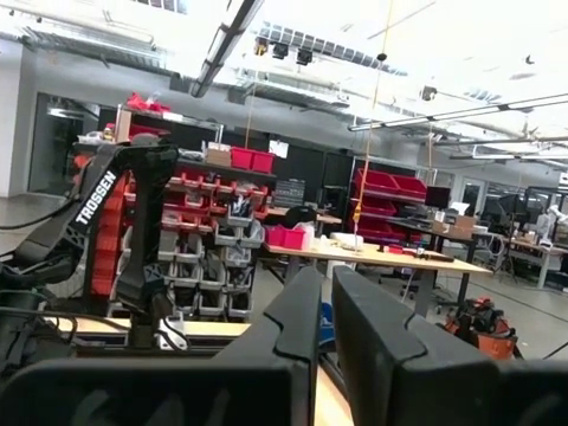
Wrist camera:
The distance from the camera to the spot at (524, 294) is 17 ft.
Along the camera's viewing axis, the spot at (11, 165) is 16 ft out.
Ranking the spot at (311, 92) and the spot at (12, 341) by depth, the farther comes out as the spot at (311, 92).
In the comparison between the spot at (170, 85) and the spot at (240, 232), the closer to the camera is the spot at (240, 232).
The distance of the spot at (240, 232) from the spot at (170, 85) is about 12 ft.
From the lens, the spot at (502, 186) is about 19 ft away.
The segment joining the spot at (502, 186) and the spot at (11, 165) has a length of 23 ft.
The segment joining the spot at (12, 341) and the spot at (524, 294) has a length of 20 ft.
